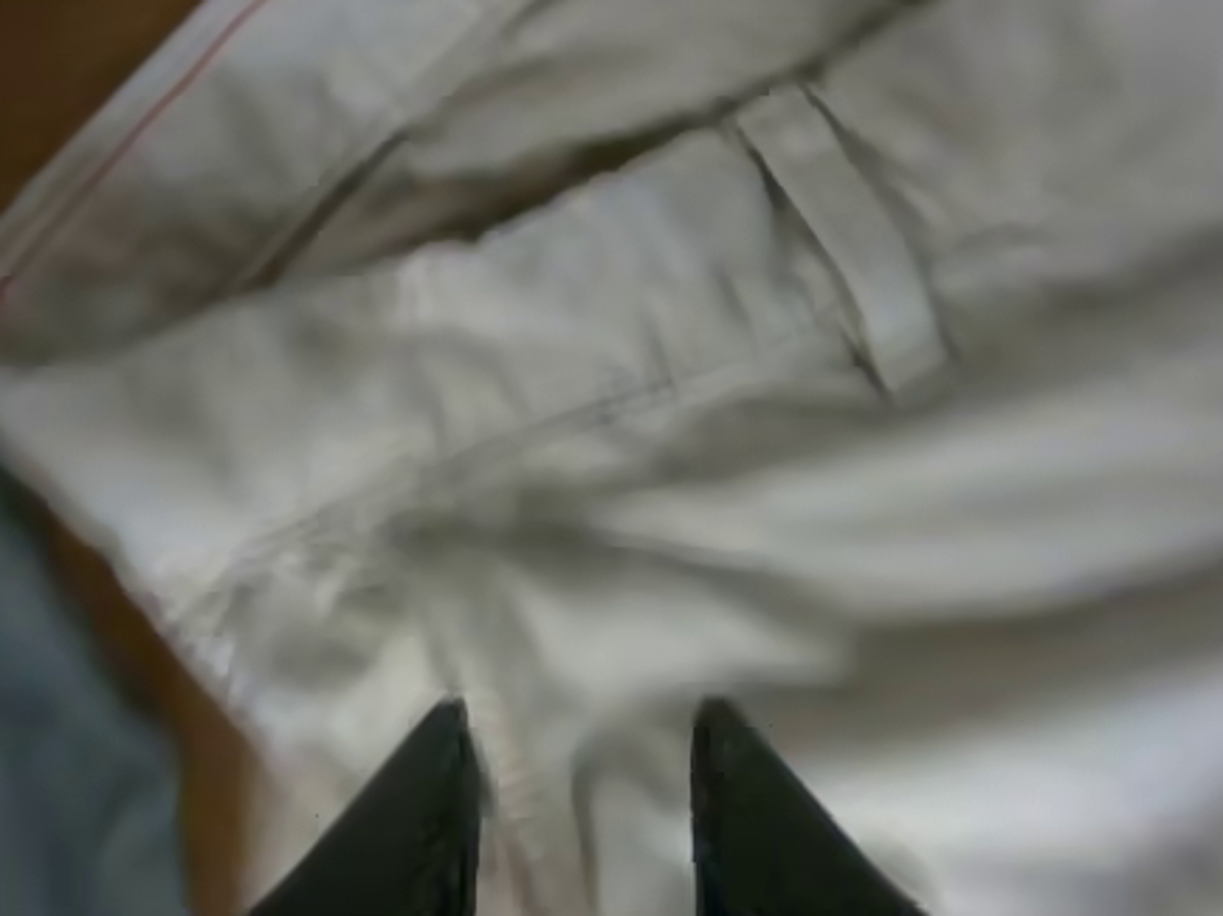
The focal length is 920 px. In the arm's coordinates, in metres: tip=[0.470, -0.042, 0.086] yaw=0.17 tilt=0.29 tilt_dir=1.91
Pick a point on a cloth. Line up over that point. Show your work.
Cloth: at (922, 424)
Going straight down, the gripper lands at: (609, 533)
Offset right in the picture ≈ 0.057 m
Offset up in the picture ≈ 0.021 m
Picture right, in the arm's axes = (cos(yaw), sin(yaw)) = (cos(0.17), sin(0.17)) = (0.986, 0.169)
Picture up, in the arm's axes = (-sin(yaw), cos(yaw)) = (-0.169, 0.986)
Move = offset right × picture right + offset up × picture up = 0.057 × (0.986, 0.169) + 0.021 × (-0.169, 0.986) = (0.053, 0.030) m
Target = tip + move = (0.470, -0.042) + (0.053, 0.030) = (0.523, -0.012) m
Length of the move = √(0.053² + 0.030²) = 0.061 m
Lined up before moving (within 0.02 m)? 0.061 ≥ 0.02, so no
